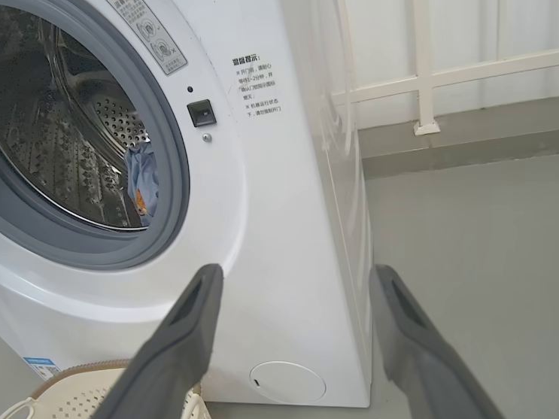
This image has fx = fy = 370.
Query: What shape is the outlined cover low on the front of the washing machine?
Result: It is round, roughly an oval as seen from this angle.
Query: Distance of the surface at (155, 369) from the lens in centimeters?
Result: 7 centimeters
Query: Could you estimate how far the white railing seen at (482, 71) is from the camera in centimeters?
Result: 99 centimeters
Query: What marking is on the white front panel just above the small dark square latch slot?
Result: Printed lines of Chinese text
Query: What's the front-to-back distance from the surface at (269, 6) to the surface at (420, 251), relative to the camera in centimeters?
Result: 52 centimeters
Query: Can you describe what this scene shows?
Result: A white front-loading washing machine stands on a plain grey floor with its round opening in view and something blue inside the drum. Part of a light-coloured basket is at the bottom left, and a white railing runs along a low ledge at the upper right. Two dark gripper fingers reach in from the bottom edge.
